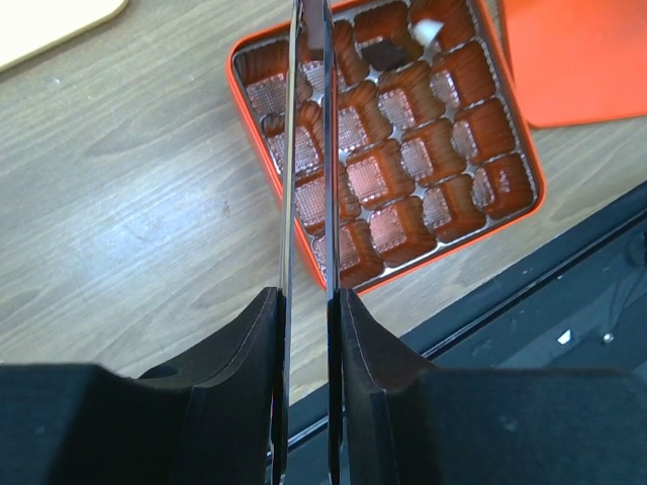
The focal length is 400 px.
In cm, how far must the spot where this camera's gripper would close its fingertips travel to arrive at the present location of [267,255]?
17.0

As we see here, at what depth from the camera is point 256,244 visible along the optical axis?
31.2cm

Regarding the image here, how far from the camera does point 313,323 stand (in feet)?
1.063

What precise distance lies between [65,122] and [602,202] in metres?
0.456

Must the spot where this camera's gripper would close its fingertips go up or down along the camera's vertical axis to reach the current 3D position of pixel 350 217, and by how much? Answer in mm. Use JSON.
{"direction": "up", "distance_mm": 41}

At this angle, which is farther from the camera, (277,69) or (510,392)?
(277,69)

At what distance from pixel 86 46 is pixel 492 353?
41.0 cm

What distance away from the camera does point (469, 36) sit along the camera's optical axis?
28.4 cm

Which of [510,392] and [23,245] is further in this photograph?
[23,245]

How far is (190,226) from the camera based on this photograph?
0.302 meters

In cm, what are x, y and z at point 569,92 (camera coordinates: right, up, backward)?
(21.6, 13.8, -34.8)

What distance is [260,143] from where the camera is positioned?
250 mm

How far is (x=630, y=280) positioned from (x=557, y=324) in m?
0.087

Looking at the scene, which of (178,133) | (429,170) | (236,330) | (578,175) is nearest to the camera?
(236,330)

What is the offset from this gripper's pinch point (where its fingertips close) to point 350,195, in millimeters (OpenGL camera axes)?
(24, 57, -147)

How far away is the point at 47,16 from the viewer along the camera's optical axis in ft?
0.901

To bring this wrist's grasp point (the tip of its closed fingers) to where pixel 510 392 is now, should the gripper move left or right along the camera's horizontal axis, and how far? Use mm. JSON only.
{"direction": "right", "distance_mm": 22}

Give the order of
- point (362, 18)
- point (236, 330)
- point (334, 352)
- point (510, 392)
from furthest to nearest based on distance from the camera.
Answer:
1. point (362, 18)
2. point (334, 352)
3. point (236, 330)
4. point (510, 392)

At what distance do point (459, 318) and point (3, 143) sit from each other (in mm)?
380

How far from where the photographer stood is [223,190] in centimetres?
30.5

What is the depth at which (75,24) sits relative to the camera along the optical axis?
27.8 centimetres

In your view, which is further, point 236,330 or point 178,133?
point 178,133

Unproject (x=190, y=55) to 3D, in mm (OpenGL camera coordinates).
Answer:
(-102, 144, -295)

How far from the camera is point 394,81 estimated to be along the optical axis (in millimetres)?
300

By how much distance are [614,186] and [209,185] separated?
0.364m

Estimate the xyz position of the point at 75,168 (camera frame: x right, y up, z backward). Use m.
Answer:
(-0.183, 0.058, -0.286)
